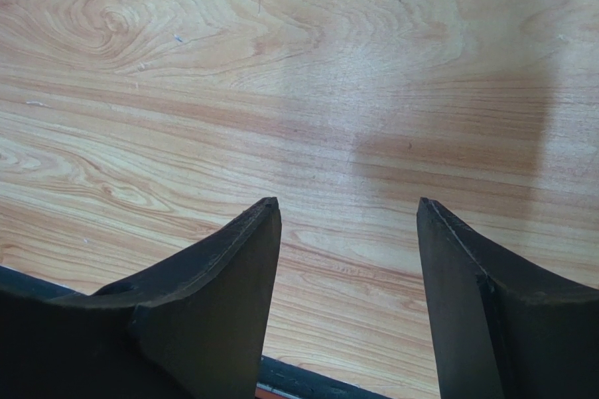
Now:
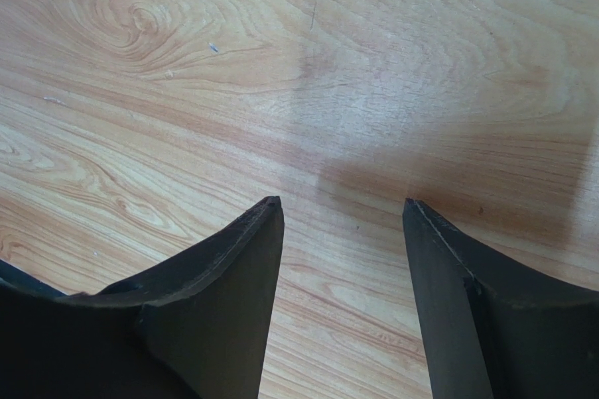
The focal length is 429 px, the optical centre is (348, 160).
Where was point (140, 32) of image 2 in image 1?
[113, 33]
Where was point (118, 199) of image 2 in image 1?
[103, 186]
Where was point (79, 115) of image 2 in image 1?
[62, 114]
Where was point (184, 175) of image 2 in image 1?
[161, 155]
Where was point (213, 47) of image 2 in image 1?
[178, 38]
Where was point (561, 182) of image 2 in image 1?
[467, 113]
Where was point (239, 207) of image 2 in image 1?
[212, 176]
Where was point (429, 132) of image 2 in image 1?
[362, 87]
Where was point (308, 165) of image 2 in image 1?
[267, 129]
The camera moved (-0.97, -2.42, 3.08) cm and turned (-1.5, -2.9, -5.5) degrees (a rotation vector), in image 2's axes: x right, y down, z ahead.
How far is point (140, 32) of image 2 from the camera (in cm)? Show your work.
Same point in image 1: (113, 33)
Lens distortion: small
Corrected for the turn = (113, 33) rotated by (1.5, 2.9, 5.5) degrees = (152, 3)
Parallax in y = 3 - 32 = -29 px
Pixels from centre = 3 - 160 = -157 px
Depth = (focal length * move down - pixels from centre * move ahead) / parallax = (429 * (-2.42) - (-157) * 3.08) / (-29) = (-1038.18 - (-483.56)) / (-29) = -554.62 / (-29) = 19.1 cm
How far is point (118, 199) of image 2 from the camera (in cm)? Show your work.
Same point in image 1: (103, 186)
Lens distortion: small
Corrected for the turn = (103, 186) rotated by (1.5, 2.9, 5.5) degrees = (130, 152)
Parallax in y = 152 - 199 = -47 px
Pixels from centre = 152 - 160 = -8 px
Depth = (focal length * move down - pixels from centre * move ahead) / parallax = (429 * (-2.42) - (-8) * 3.08) / (-47) = (-1038.18 - (-24.64)) / (-47) = -1013.54 / (-47) = 21.6 cm
